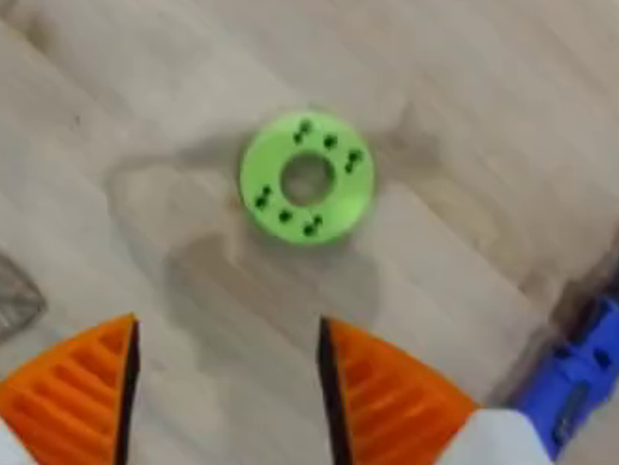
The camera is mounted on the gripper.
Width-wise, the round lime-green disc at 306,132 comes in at 8.7 cm.
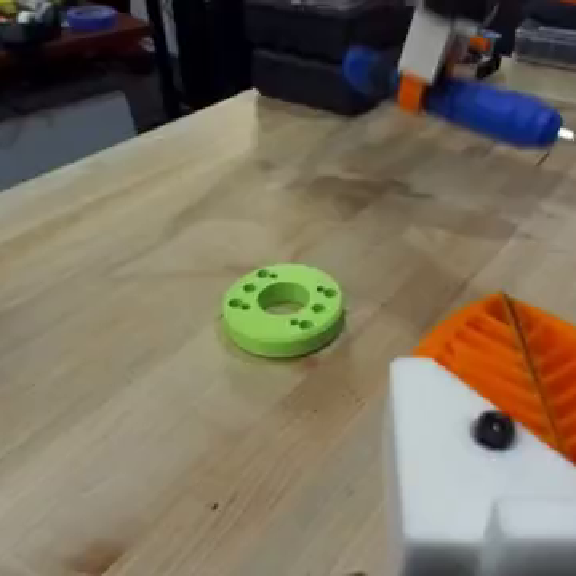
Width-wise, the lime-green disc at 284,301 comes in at 8.5 cm.
